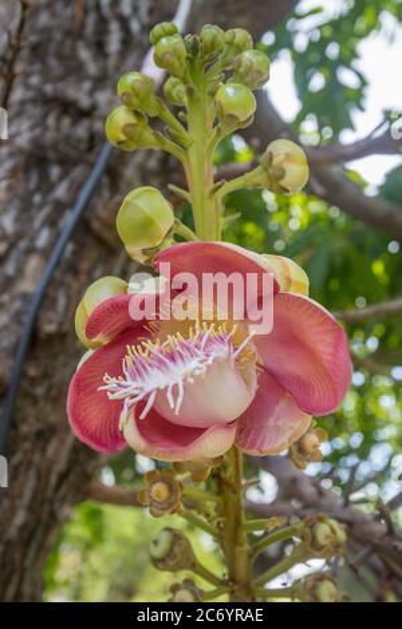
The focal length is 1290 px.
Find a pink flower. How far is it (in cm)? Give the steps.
Position in the image: (209, 368)
Opposite edges: (67, 403), (346, 339)
Apparent span = √((346 − 67)² + (403 − 339)²) = 286 px
Actual span ≈ 10.1 cm
Distance = focal length × actual span / apparent span = 1290 × 10.1 / 286 = 45.6 cm
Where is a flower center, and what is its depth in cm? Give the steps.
Position in the image: (189, 376)
Opposite edges: (99, 388), (255, 368)
Apparent span = √((255 − 99)² + (388 − 368)²) = 157 px
Actual span ≈ 5.5 cm
Distance = focal length × actual span / apparent span = 1290 × 5.5 / 157 = 45.2 cm
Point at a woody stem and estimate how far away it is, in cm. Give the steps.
Position in the image: (235, 527)
Opposite edges: (229, 450), (241, 601)
Apparent span = √((241 − 229)² + (601 − 450)²) = 151 px
Actual span ≈ 5.8 cm
Distance = focal length × actual span / apparent span = 1290 × 5.8 / 151 = 49.5 cm
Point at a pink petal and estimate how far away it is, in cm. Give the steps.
Position in the image: (215, 262)
Opposite edges: (160, 253), (271, 271)
Apparent span = √((271 − 160)² + (271 − 253)²) = 112 px
Actual span ≈ 3.9 cm
Distance = focal length × actual span / apparent span = 1290 × 3.9 / 112 = 44.9 cm
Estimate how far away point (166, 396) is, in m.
0.451
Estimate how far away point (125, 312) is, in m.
0.457
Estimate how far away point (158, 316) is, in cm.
46.4
